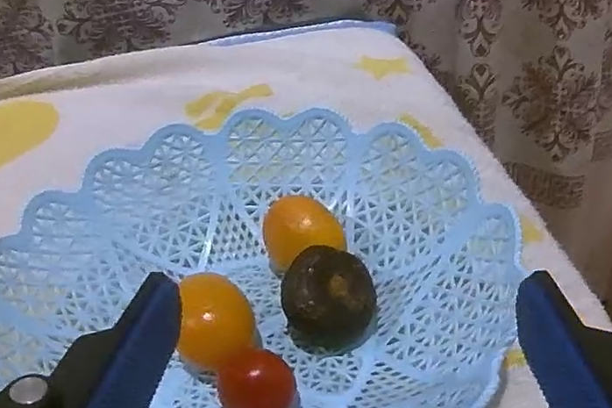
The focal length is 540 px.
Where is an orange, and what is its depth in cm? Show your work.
Pixel: (298, 221)
Edges: (264, 240), (333, 215)
Size in the image = sqrt((333 - 264)**2 + (240 - 215)**2) = 73 px
True size ~ 3.4 cm
Depth = focal length * true size / size in the image = 540 * 3.4 / 73 = 25.2 cm
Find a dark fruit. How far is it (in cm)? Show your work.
Pixel: (328, 288)
Edges: (319, 346), (337, 249)
Size in the image = sqrt((337 - 319)**2 + (346 - 249)**2) = 99 px
True size ~ 4.1 cm
Depth = focal length * true size / size in the image = 540 * 4.1 / 99 = 22.4 cm
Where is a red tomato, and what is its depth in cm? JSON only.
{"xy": [254, 379], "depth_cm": 17.4}
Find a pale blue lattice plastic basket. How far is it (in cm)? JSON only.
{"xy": [176, 204], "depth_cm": 27.1}
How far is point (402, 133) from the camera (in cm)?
25.4
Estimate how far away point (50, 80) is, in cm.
48.0
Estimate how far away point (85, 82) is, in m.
0.477
